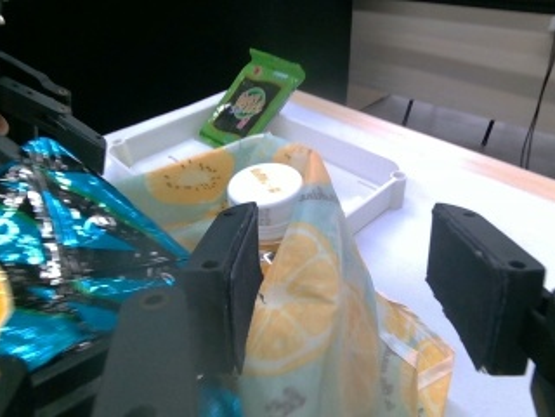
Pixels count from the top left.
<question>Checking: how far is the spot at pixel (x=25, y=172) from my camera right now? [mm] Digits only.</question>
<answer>139</answer>
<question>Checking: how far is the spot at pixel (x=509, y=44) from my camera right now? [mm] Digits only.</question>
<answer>1224</answer>
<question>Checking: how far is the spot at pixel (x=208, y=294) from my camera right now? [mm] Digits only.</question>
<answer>70</answer>
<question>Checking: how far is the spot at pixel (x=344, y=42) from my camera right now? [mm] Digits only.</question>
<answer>1412</answer>
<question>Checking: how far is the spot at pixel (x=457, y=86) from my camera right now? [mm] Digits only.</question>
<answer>1422</answer>
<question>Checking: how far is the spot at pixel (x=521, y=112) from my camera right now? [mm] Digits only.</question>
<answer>1294</answer>
